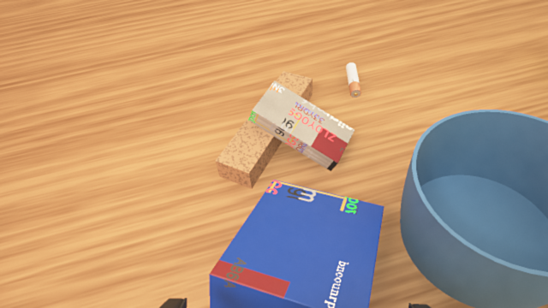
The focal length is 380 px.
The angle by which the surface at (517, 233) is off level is 0 deg.
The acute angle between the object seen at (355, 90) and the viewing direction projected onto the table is 5 deg.
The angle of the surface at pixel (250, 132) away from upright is 90 deg.
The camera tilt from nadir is 41 deg.
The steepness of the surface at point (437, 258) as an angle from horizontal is 87 deg.
